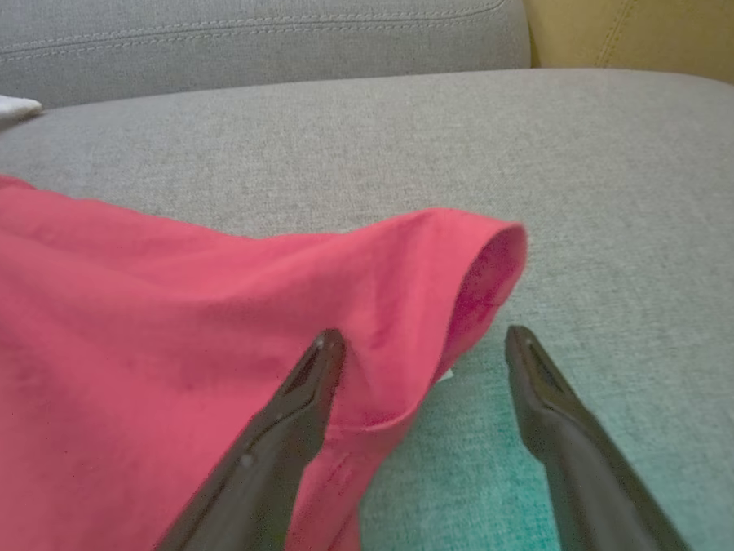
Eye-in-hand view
Distance of point (441, 448) from the lens?
Roughly 11.2 cm from the viewpoint.
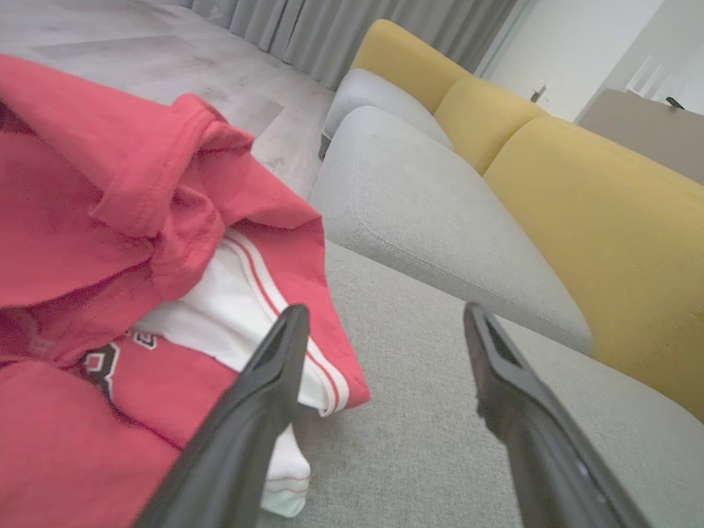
Distance of point (191, 31) from the lens?
Roughly 254.2 cm from the viewpoint.
